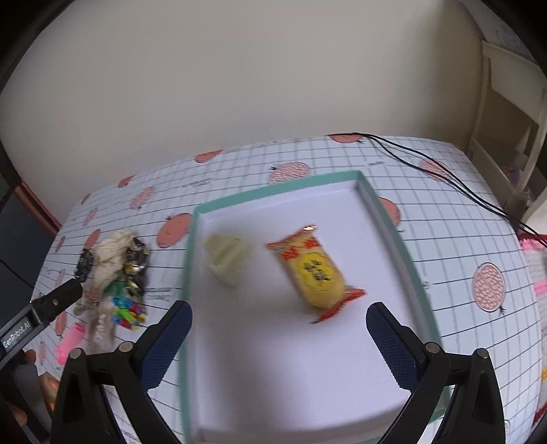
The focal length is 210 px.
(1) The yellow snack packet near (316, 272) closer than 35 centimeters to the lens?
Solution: Yes
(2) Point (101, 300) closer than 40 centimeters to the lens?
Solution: Yes
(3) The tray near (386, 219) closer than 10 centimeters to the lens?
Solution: No
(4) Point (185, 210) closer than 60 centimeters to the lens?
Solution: Yes
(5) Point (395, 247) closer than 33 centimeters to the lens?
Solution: Yes
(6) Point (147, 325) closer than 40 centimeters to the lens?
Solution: Yes
